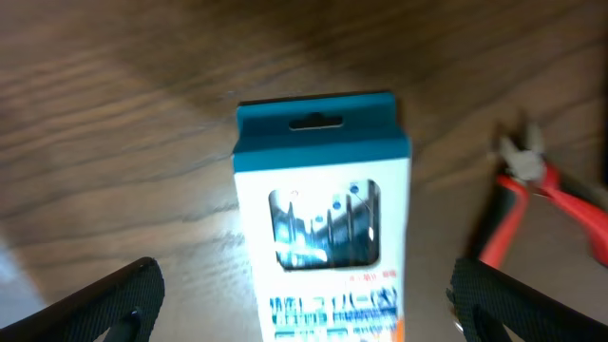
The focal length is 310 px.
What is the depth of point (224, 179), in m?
0.156
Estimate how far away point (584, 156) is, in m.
0.156
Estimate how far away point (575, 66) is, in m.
0.142
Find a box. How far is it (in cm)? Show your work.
Position in the image: (321, 156)
Opposite edges: (242, 217), (407, 216)
Span in the image = √((407 − 242)² + (217 − 216)²) = 165 px
Actual span ≈ 7.4 cm
Depth = focal length × actual span / span in the image = 310 × 7.4 / 165 = 13.9 cm
